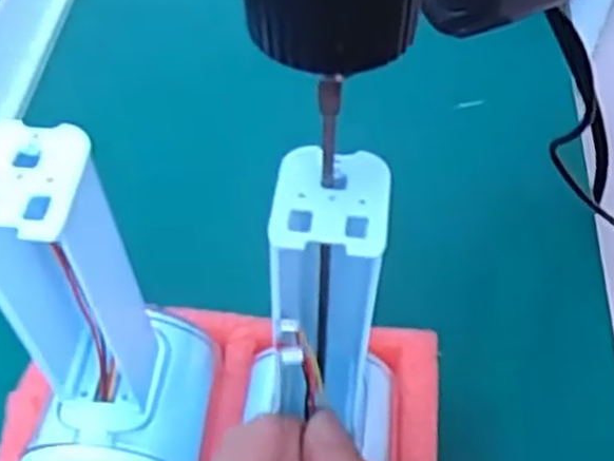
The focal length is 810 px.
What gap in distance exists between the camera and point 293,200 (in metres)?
0.184

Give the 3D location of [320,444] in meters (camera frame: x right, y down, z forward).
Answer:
(0.004, 0.061, 0.225)

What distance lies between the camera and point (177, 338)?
0.274 meters

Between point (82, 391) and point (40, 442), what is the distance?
19 mm

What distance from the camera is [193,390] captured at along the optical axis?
271 mm

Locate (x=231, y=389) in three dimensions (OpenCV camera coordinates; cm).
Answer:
(-2.7, 5.7, 28.7)

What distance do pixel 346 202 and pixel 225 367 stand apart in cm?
12.6

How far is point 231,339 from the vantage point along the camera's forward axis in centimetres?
29.6

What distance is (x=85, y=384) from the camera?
253mm

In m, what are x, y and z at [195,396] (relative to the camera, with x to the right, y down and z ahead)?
(-0.037, 0.056, 0.270)

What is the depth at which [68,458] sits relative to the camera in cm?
24.3

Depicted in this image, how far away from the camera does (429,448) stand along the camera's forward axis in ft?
0.914

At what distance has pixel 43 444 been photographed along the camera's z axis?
0.812ft

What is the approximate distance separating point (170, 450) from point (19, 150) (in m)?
0.109

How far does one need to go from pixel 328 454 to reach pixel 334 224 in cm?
7.7

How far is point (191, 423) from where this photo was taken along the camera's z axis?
0.263 meters
